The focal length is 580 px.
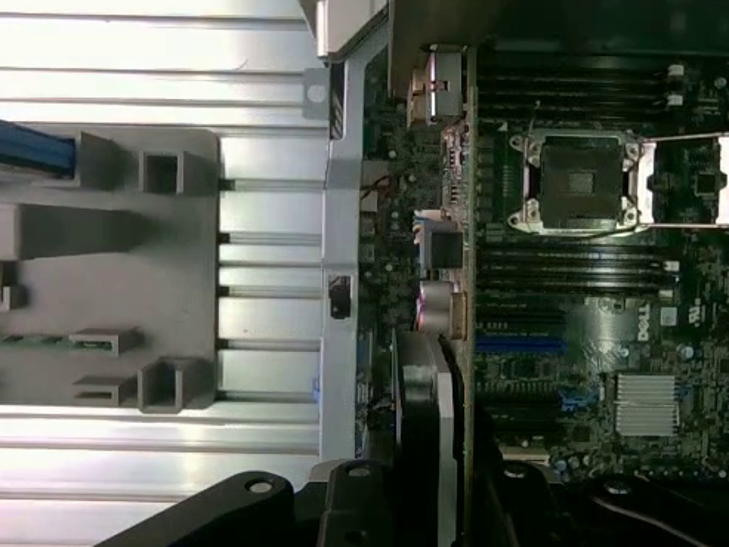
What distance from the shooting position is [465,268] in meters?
0.13

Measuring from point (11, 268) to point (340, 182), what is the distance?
306 millimetres

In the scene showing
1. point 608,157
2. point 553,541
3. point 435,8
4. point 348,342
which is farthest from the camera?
point 608,157

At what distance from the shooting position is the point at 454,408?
12.6 centimetres

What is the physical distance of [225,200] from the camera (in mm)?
438

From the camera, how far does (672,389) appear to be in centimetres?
40.7

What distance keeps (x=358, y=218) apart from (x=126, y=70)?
27.3cm

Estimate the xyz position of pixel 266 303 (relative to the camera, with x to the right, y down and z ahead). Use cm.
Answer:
(-7.2, 2.2, 44.2)

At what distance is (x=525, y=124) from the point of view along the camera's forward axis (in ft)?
1.32

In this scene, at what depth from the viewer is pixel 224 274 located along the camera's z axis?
0.44 metres

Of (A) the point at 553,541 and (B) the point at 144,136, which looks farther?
(B) the point at 144,136

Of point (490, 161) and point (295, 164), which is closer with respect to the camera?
point (490, 161)

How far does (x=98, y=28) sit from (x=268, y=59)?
0.13 metres

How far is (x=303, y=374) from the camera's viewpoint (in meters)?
0.44

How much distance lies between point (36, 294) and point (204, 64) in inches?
8.34

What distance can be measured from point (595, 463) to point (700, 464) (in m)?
0.08

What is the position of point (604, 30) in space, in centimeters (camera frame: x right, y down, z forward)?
(14.8, -15.0, 34.4)

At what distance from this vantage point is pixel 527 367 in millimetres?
416

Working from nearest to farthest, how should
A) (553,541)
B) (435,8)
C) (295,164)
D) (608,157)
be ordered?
(553,541)
(435,8)
(608,157)
(295,164)

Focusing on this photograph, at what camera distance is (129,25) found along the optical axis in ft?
1.42

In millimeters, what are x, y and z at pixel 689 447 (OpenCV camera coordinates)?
(239, 128, 415)

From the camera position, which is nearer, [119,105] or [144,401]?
[144,401]

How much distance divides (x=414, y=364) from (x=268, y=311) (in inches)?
12.64
